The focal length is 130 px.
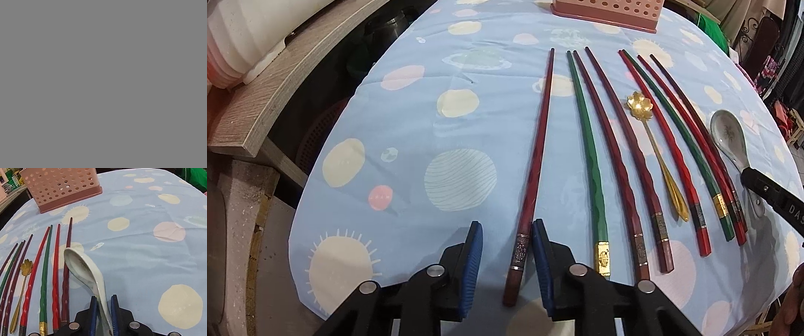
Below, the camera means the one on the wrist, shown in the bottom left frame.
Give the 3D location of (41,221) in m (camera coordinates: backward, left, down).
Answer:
(-0.298, 0.154, -0.080)

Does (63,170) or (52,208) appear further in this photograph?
(52,208)

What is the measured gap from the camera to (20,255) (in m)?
0.226

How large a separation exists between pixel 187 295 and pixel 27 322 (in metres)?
0.186

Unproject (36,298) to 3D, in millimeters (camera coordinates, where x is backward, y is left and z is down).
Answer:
(-147, 88, 58)

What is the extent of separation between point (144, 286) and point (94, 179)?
0.924 ft

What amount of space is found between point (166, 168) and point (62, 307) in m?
0.997

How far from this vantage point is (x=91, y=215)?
245 millimetres

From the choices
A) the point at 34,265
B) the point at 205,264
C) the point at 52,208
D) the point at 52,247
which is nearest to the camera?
the point at 205,264

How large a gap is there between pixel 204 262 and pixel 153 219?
10.3 centimetres

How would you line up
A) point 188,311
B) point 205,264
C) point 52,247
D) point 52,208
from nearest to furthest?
point 188,311 → point 205,264 → point 52,247 → point 52,208

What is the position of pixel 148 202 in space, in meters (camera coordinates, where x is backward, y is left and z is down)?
(-0.236, -0.087, -0.100)

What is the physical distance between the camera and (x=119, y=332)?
0.068 m

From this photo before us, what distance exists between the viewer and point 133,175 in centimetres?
39.9

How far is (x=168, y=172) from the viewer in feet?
1.344

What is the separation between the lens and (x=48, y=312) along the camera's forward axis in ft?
0.427

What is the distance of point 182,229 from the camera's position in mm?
169

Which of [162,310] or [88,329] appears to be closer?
[88,329]

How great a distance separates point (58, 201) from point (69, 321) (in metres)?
0.301

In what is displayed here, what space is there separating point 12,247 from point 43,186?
17.0cm

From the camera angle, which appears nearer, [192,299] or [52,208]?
[192,299]

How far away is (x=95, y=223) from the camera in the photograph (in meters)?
0.225
